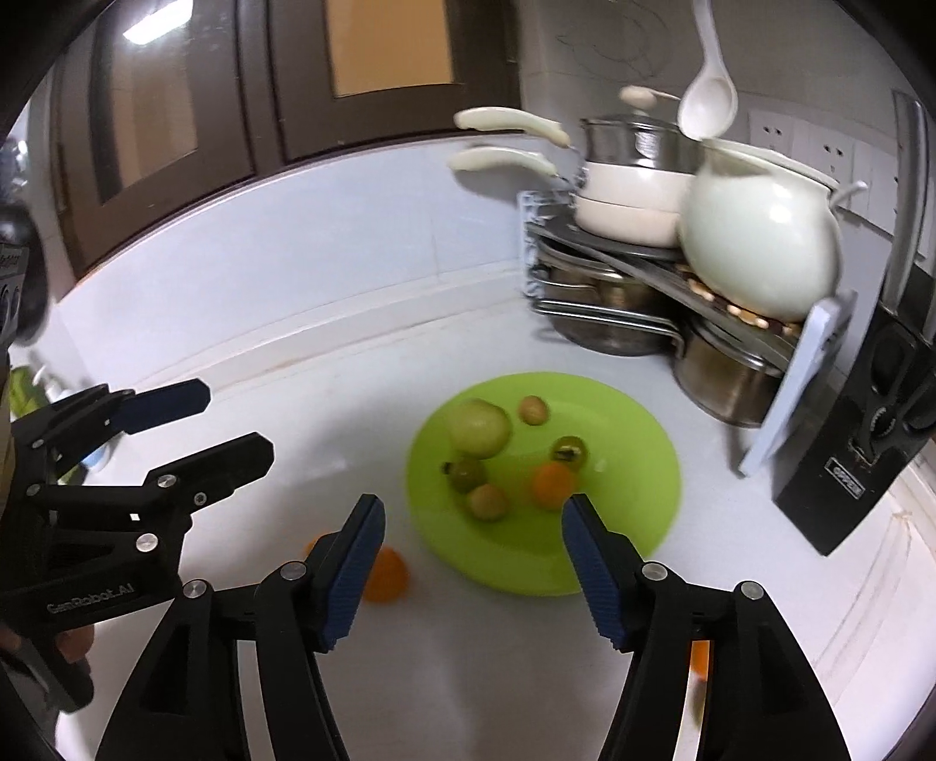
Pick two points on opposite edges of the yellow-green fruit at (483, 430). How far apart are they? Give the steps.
Physical span ~ 5.1 cm
Edge pixels: (448, 416), (507, 441)
Span in the image = sqrt((507 - 448)**2 + (441 - 416)**2) = 64 px
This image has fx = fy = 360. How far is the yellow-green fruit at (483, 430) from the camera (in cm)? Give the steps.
Distance from the camera = focal length * physical span / span in the image = 360 * 5.1 / 64 = 28.7 cm
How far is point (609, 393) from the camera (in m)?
0.325
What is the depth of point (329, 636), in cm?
6.3
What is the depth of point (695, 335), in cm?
29.7
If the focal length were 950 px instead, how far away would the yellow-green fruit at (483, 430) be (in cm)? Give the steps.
Distance from the camera = focal length * physical span / span in the image = 950 * 5.1 / 64 = 75.7 cm
